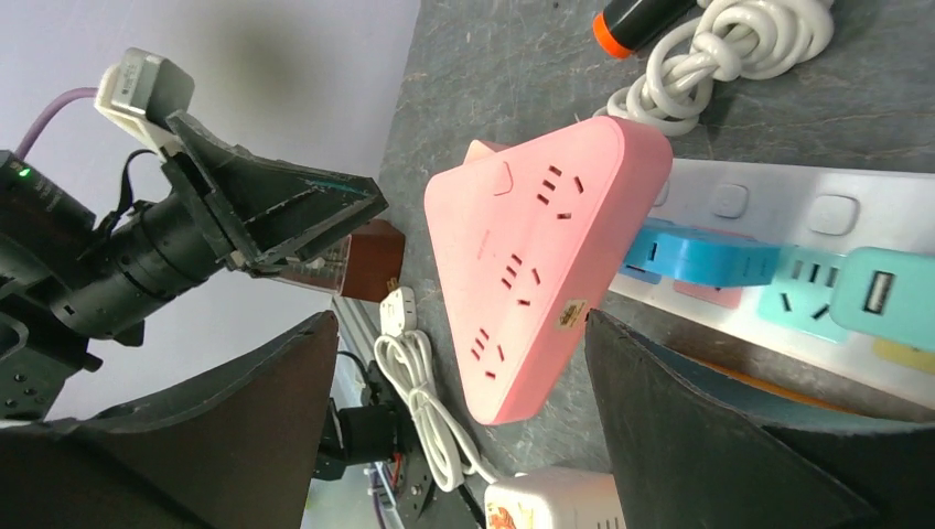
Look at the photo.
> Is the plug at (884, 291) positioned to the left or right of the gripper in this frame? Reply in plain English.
Measured against the claw, the plug at (884, 291) lies right.
